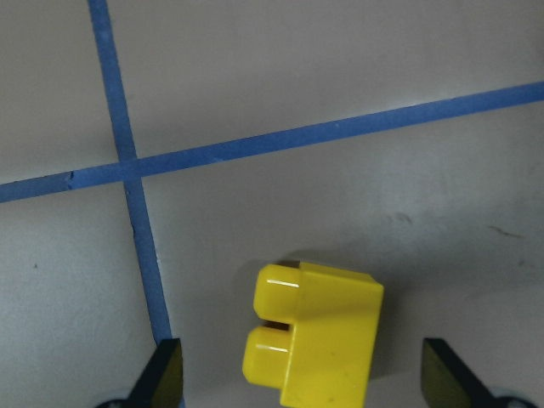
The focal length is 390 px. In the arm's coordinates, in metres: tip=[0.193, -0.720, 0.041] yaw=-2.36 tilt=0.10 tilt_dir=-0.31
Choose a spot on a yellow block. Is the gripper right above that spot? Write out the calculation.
Yellow block: at (316, 360)
Where the gripper would land: (303, 335)
Offset right in the image ~ 0.006 m
Offset up in the image ~ -0.011 m
Image right, in the arm's axes = (cos(yaw), sin(yaw)) = (cos(-2.36), sin(-2.36)) = (-0.710, -0.704)
Image up, in the arm's axes = (-sin(yaw), cos(yaw)) = (0.704, -0.710)
Move = offset right * image right + offset up * image up = 0.006 * (-0.710, -0.704) + (-0.011) * (0.704, -0.710) = (-0.012, 0.004) m
Target = tip + move = (0.193, -0.720) + (-0.012, 0.004) = (0.181, -0.716) m
Length of the move = sqrt((-0.012)**2 + 0.004**2) = 0.013 m
Lined up (within 0.02 m)? 0.013 < 0.02, so yes
